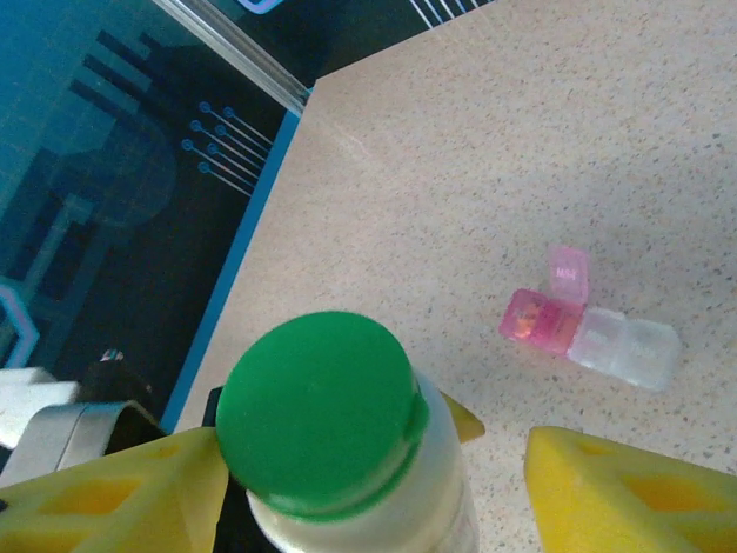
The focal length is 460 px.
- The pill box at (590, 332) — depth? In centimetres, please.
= 30.6
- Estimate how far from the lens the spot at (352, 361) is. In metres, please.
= 0.089
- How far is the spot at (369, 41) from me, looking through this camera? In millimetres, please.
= 700
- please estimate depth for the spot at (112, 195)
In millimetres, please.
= 668
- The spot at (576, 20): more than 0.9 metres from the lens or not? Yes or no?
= no
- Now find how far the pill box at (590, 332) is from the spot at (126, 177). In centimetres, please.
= 65.9
